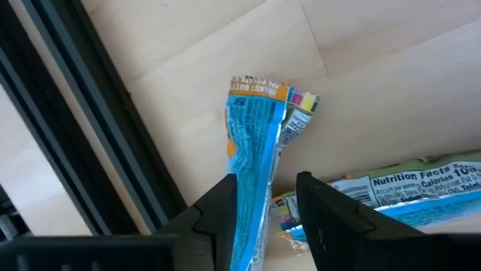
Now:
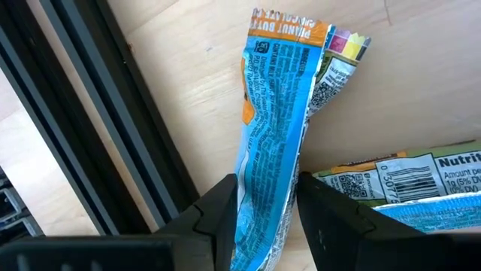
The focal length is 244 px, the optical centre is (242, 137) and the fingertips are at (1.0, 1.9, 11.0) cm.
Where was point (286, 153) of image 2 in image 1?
[260, 181]
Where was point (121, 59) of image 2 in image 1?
[122, 106]
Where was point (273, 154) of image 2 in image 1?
[250, 183]
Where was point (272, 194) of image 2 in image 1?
[251, 214]
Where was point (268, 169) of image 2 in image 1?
[247, 195]
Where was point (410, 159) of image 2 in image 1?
[354, 179]
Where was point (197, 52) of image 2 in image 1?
[185, 100]
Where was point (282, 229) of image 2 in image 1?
[260, 242]
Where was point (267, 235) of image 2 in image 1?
[248, 247]
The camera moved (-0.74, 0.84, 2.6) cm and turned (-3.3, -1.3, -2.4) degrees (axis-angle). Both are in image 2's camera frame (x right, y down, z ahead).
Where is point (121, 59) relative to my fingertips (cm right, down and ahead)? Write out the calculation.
Same point in image 1: (122, 106)
Lens distortion: small
With the camera's turn undone = (122, 106) rotated by (3.3, 1.3, 2.4) degrees = (129, 87)
Shift in y = 87 - 59 = 28 px
Pixels from centre = 87 - 137 = -50 px
Depth = (focal length * move down - pixels from centre * move ahead) / shift = (244 * 0.84 - (-50) * 2.6) / 28 = (204.96 - (-130)) / 28 = 334.96 / 28 = 12.0 cm
Right of the camera = (x - centre x) * depth / focal length = (121 - 242) * 12.0 / 244 = -6.0 cm
Down from the camera = (y - centre y) * depth / focal length = (59 - 137) * 12.0 / 244 = -3.8 cm
From the fingertips = (right, down, depth) - fingertips = (-6.0, -3.8, 12.0) - (1.0, 1.9, 11.0) = (-7.0, -5.7, 1.0) cm
Between the fingers? no
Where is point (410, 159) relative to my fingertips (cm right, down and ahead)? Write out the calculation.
Same point in image 1: (354, 179)
Lens distortion: small
With the camera's turn undone = (354, 179) rotated by (3.3, 1.3, 2.4) degrees = (358, 170)
Shift in x = 358 - 410 = -52 px
Pixels from centre = 358 - 242 = 116 px
Depth = (focal length * move right - pixels from centre * move ahead) / shift = (244 * (-0.74) - 116 * 2.6) / (-52) = (-180.56 - 301.6) / (-52) = -482.16 / (-52) = 9.3 cm
Right of the camera = (x - centre x) * depth / focal length = (410 - 242) * 9.3 / 244 = 6.4 cm
Down from the camera = (y - centre y) * depth / focal length = (159 - 137) * 9.3 / 244 = 0.8 cm
From the fingertips = (right, down, depth) - fingertips = (6.4, 0.8, 9.3) - (1.0, 1.9, 11.0) = (5.4, -1.1, -1.7) cm
Between the fingers? no
